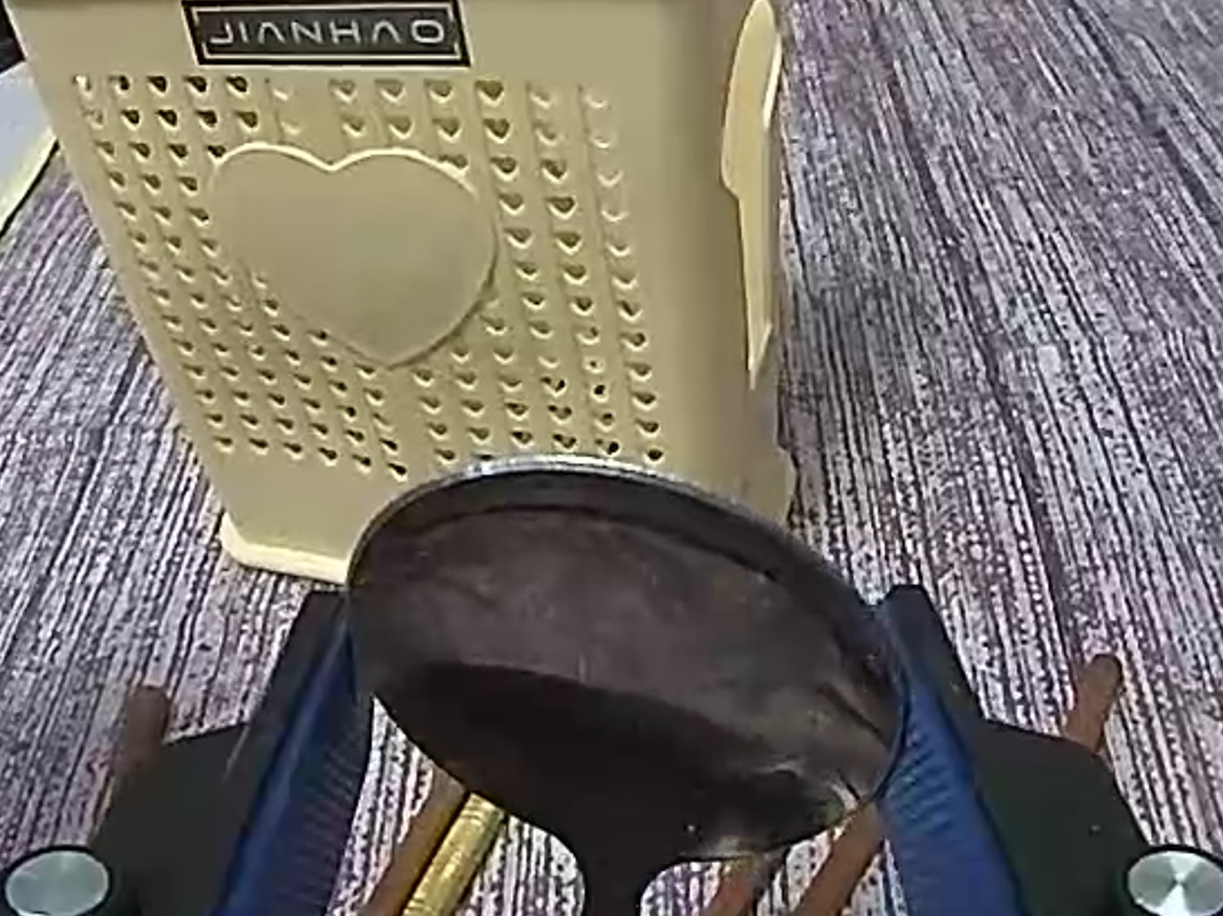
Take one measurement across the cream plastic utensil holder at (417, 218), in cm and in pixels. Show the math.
Actual size ≈ 13.7 cm
Edge pixels: (94, 225), (778, 183)
Apparent size = sqrt((778 - 94)^2 + (225 - 183)^2) = 685 px
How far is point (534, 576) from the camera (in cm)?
10.8
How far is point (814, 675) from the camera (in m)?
0.104
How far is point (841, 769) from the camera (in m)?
0.105
